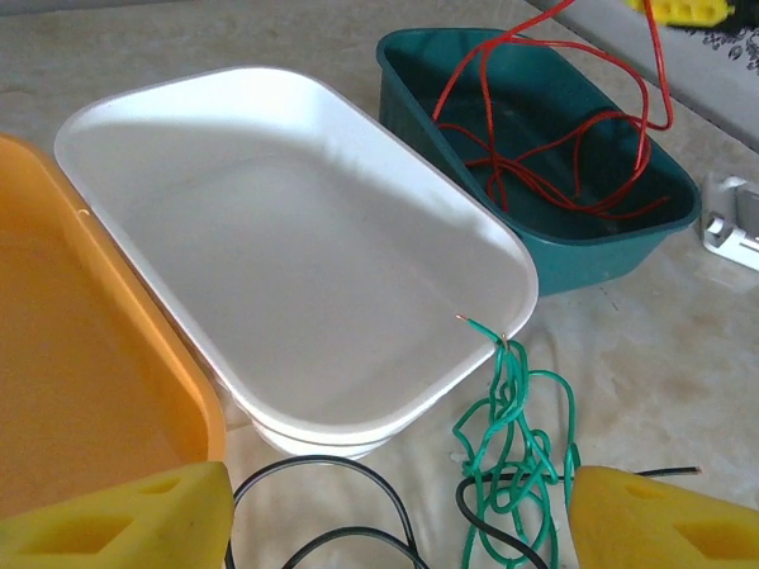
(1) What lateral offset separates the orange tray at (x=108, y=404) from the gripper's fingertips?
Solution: left by 0.137 m
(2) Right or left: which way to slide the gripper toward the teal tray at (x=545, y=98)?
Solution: right
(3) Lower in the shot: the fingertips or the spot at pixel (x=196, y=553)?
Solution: the spot at pixel (x=196, y=553)
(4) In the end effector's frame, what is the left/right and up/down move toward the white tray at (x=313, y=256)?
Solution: left by 0.054 m and down by 0.036 m
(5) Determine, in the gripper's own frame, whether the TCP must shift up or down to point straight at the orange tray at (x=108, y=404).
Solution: down
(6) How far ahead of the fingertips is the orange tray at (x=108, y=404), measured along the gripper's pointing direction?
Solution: approx. 0.117 m
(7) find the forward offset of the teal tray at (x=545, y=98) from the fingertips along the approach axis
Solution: approx. 0.395 m
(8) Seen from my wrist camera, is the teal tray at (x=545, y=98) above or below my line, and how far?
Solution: up by 0.047 m
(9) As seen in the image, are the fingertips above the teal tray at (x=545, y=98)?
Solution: no
